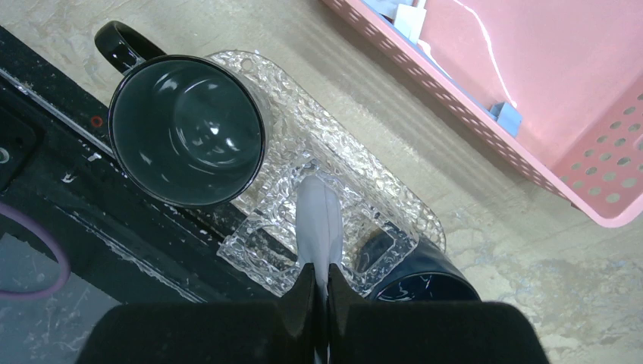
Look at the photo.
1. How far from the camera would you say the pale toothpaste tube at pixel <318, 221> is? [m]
The pale toothpaste tube at pixel <318, 221> sits about 0.167 m away.
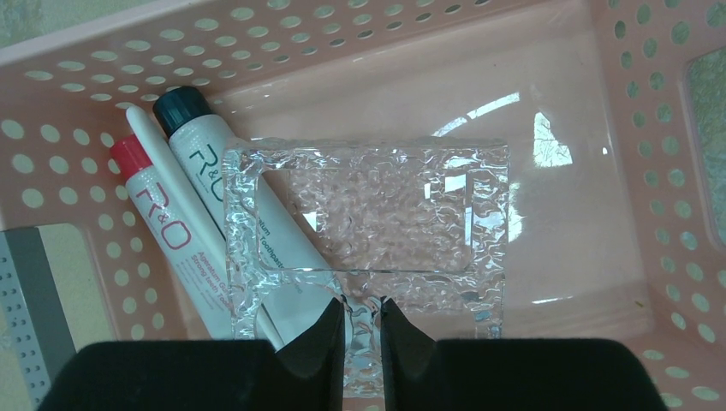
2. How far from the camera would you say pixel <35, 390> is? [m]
Pixel <35, 390> sits about 0.031 m away.
